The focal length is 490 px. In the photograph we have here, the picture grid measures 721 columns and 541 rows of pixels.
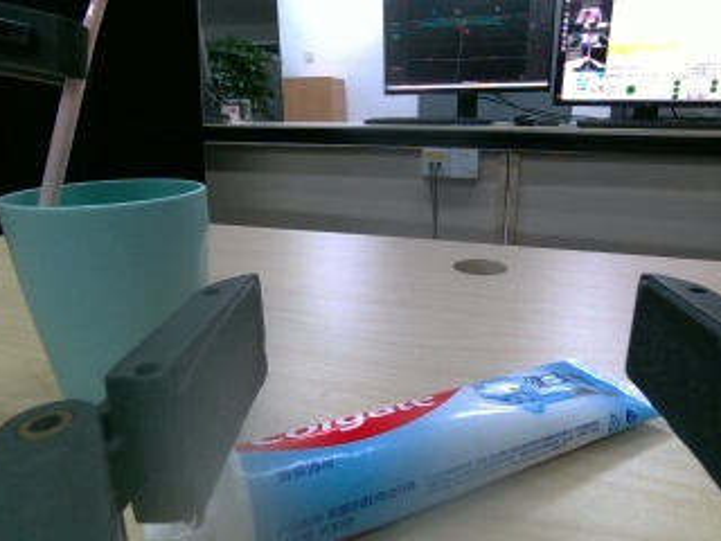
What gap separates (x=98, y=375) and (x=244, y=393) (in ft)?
0.55

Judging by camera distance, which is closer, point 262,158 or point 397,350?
point 397,350

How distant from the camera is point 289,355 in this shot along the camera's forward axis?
0.958ft

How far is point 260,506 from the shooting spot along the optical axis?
142mm

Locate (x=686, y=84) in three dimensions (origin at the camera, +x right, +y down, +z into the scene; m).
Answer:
(0.985, -0.564, 1.389)

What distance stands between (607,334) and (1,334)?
1.274 feet

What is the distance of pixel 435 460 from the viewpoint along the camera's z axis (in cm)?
16.4

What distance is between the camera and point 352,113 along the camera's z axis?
3.15 m

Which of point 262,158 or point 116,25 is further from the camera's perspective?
point 262,158

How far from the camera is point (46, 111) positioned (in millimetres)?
1392

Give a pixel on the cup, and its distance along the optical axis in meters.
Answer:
(98, 280), 0.212 meters

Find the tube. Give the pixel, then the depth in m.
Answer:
[435,440], 0.168 m

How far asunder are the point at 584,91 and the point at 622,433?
1607mm

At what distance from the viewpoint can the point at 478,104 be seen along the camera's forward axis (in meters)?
1.81

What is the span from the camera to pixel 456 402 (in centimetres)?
18.8

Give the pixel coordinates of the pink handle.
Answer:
(64, 125)

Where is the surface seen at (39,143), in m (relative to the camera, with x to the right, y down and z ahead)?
(-0.860, -0.343, 1.394)

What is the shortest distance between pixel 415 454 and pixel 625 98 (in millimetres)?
1671

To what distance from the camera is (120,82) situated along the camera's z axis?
4.548 ft

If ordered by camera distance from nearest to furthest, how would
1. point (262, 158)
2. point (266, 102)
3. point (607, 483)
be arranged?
point (607, 483)
point (262, 158)
point (266, 102)
